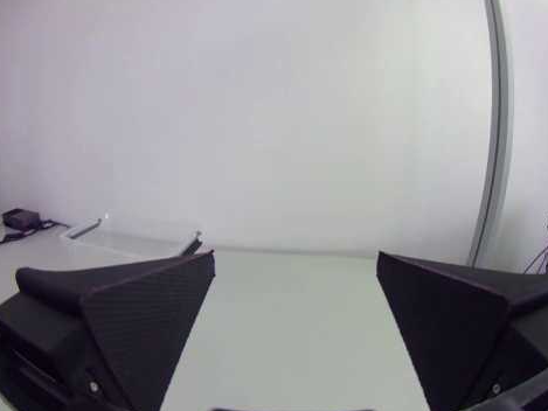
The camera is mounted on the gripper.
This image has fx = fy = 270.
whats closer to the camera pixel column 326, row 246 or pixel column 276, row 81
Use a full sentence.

Looking at pixel column 326, row 246 and pixel column 276, row 81, what sits nearer the lens is pixel column 276, row 81.

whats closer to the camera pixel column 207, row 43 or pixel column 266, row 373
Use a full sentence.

Looking at pixel column 207, row 43 and pixel column 266, row 373, what sits nearer the lens is pixel column 266, row 373.

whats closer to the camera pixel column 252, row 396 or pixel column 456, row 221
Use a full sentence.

Looking at pixel column 252, row 396 and pixel column 456, row 221, what sits nearer the lens is pixel column 252, row 396.

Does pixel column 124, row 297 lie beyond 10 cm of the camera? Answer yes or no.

no

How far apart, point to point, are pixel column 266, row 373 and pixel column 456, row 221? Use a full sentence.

The 3D distance between pixel column 266, row 373 and pixel column 456, row 221 comes to 82.2 cm.

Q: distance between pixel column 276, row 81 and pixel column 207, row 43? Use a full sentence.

A straight line from pixel column 276, row 81 to pixel column 207, row 43 would be 25.6 cm long.

